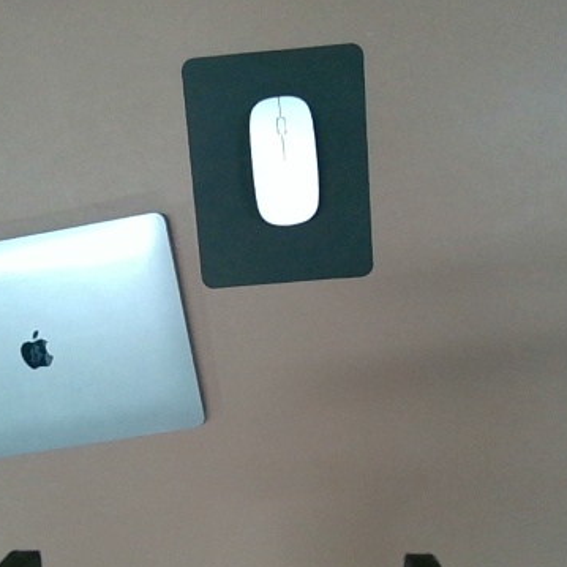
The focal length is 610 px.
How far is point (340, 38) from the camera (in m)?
0.546
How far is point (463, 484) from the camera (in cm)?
63.4
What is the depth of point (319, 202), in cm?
57.6
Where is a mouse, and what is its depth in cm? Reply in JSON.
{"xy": [281, 130], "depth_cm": 54.3}
